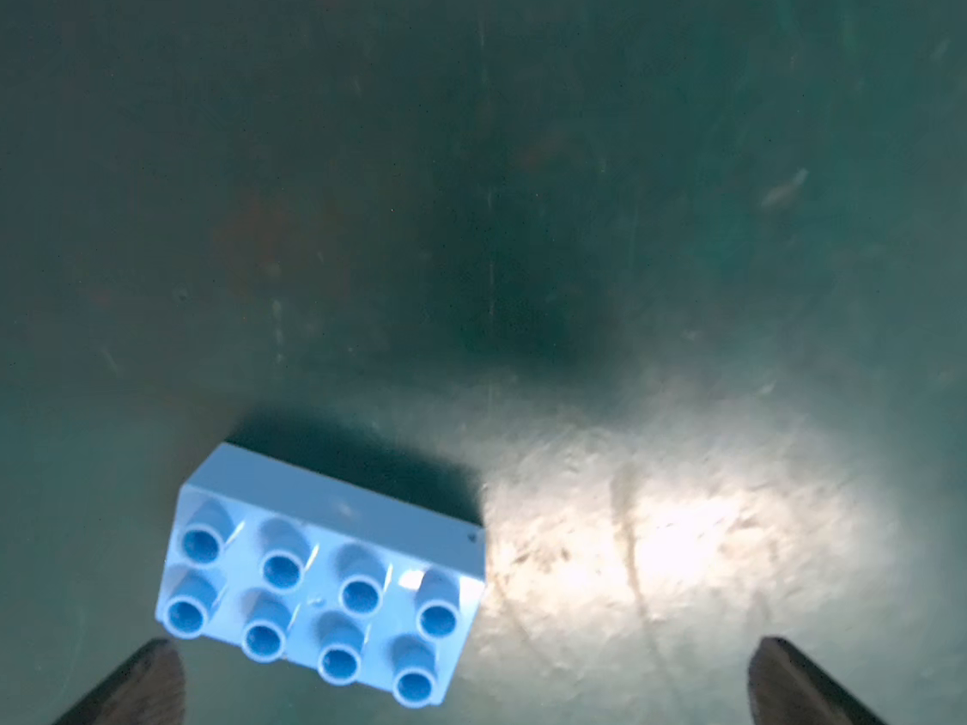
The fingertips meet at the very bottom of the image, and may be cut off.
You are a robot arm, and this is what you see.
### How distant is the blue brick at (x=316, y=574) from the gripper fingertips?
0.036 meters

